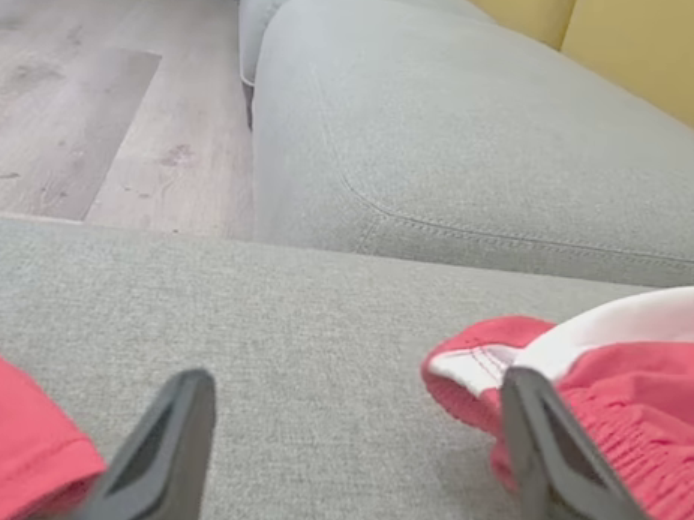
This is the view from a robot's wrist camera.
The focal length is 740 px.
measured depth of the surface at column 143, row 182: 133.2 centimetres
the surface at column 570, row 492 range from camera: 8.7 centimetres
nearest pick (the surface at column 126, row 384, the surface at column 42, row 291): the surface at column 126, row 384
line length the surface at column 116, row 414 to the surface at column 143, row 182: 117.3 centimetres
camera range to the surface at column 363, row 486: 20.4 centimetres
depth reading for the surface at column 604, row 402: 17.2 centimetres
